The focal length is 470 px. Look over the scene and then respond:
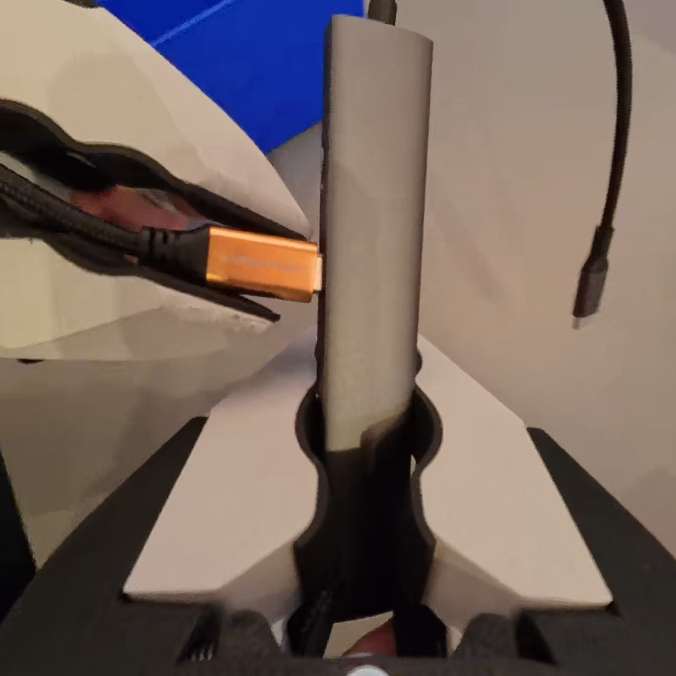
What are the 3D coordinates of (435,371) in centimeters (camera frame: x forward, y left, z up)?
(10.8, -2.3, -0.8)

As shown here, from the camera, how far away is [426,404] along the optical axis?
3.84 inches

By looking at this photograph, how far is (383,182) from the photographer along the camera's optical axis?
0.095m

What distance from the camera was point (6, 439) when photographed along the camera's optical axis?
28.6cm

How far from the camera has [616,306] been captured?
0.252 metres

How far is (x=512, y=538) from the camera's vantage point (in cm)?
6.7

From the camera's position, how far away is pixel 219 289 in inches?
3.75

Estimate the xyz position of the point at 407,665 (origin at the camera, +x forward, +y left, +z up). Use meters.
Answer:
(0.049, -0.008, -0.037)

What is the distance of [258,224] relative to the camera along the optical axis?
3.74 inches

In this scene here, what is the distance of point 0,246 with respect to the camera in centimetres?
9.4

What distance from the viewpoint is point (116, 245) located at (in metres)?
0.097
